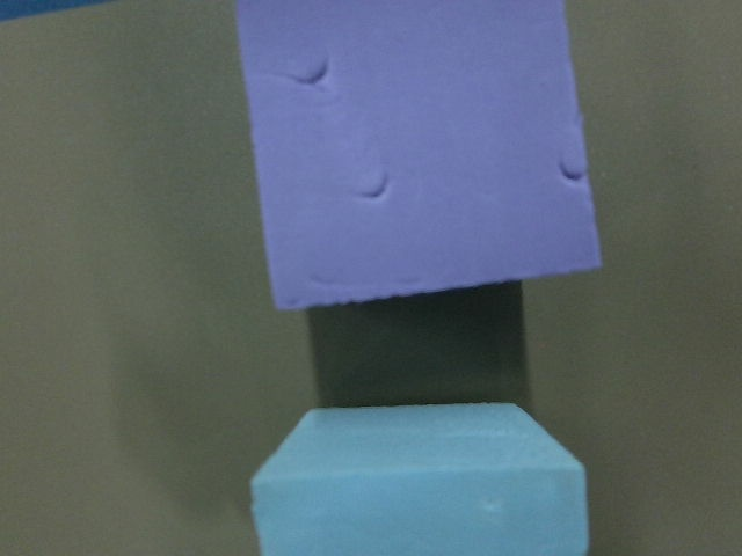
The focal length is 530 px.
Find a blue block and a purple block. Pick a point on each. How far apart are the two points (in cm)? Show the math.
Blue block: at (470, 480), depth ≈ 9.6 cm
Purple block: at (421, 159), depth ≈ 9.9 cm
Difference across the image ≈ 5.9 cm
Depth difference = 9.9 − 9.6 = 0.3 cm
Straight-line distance = √(difference across the image² + depth difference²) = √(5.9² + 0.3²) = 5.9 cm
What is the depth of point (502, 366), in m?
0.158
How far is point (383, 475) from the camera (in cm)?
9.6
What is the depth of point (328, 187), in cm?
9.9
